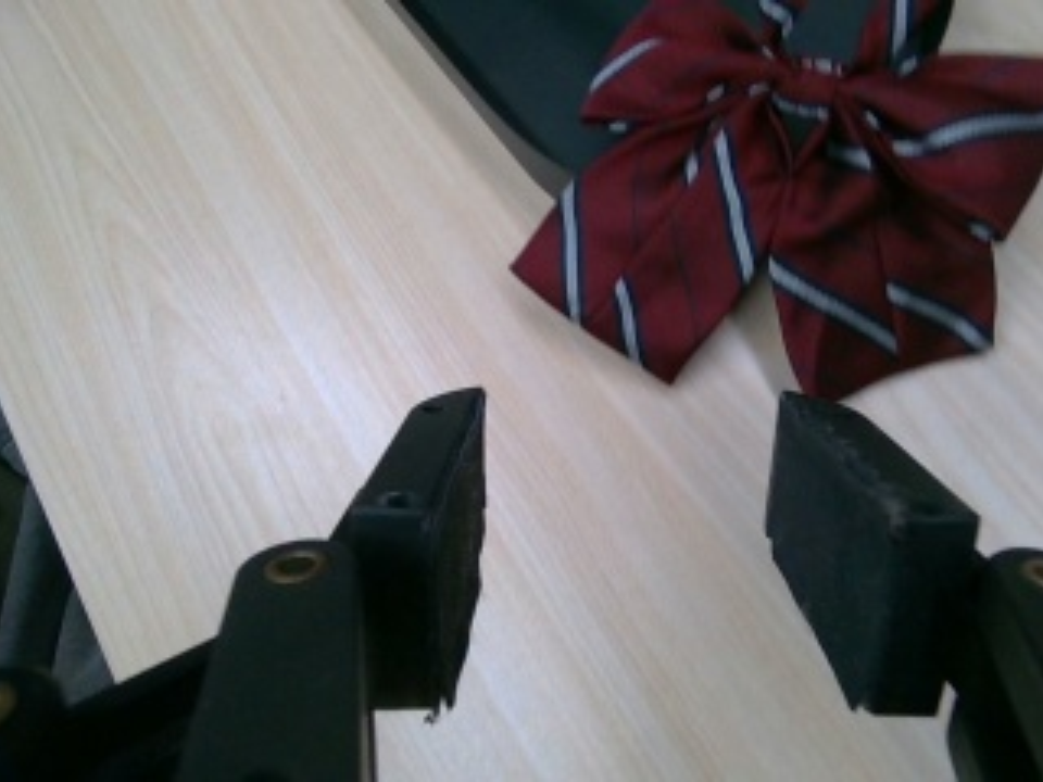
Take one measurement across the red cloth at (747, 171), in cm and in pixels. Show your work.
Physical span ≈ 12.2 cm
Edge pixels: (583, 118), (989, 250)
Apparent span = √((989 − 583)² + (250 − 118)²) = 427 px
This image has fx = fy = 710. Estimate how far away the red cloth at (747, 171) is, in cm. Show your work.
Depth = focal length × physical span / apparent span = 710 × 12.2 / 427 = 20.3 cm
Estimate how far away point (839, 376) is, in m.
0.208
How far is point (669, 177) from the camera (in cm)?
20.9
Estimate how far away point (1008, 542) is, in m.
0.202
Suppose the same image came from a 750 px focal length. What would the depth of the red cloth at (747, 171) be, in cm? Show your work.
Depth = focal length × physical span / apparent span = 750 × 12.2 / 427 = 21.4 cm
